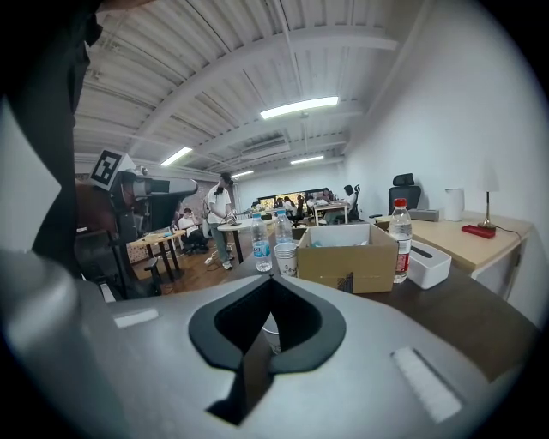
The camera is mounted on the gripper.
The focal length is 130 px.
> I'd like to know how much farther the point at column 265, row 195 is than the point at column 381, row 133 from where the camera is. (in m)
3.46m
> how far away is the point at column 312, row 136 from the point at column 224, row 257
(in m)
4.00m
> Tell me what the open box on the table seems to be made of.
It seems to be made of cardboard.
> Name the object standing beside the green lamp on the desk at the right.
The lamp's shade is white, not green; a white cylinder stands near it.
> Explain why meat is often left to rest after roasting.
Resting lets the juices settle back through the meat, so less runs out when it is carved.
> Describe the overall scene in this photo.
A fisheye view shows a gripper over a dark table holding bottles, a paper cup and an open box. Behind it is a bright, open workspace with desks, office chairs and several people. Strip lights hang under a pale, ridged ceiling with exposed beams.
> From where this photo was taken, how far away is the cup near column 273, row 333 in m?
0.20m
